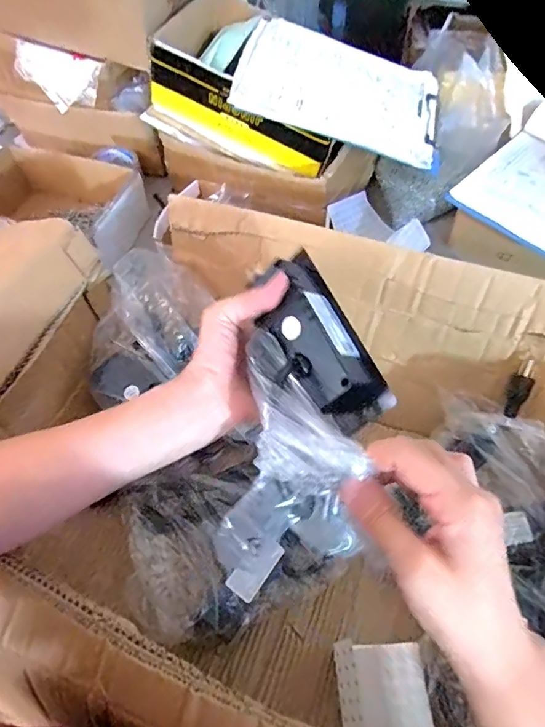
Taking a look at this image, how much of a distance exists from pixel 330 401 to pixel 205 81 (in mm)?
591

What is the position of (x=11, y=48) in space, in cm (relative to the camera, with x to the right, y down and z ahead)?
(-42.6, -51.4, 74.4)

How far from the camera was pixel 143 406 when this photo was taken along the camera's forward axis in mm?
349

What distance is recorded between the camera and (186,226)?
0.57 m

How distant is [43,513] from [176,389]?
0.424 ft

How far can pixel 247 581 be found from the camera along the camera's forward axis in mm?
431

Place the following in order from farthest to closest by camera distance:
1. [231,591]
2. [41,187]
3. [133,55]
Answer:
[41,187], [133,55], [231,591]

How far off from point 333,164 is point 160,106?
31.1 cm

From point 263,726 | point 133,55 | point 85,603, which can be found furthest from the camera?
point 133,55

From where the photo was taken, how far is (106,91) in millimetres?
755

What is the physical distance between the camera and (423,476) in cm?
25.7

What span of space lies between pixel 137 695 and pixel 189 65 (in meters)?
0.77

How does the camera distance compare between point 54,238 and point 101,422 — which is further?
point 54,238

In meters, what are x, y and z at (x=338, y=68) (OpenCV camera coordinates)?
(0.102, -0.454, 0.702)

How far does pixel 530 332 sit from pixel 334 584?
34.2cm

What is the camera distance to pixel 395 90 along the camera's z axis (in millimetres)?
715

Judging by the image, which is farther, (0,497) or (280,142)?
(280,142)

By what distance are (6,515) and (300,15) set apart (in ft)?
2.92

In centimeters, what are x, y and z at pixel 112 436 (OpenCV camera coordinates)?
(-11.8, 5.5, 33.8)

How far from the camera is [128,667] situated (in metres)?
0.31

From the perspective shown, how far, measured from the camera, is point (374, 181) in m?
0.82

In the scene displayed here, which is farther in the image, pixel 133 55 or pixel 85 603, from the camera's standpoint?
pixel 133 55

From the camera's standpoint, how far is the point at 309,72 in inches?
26.89
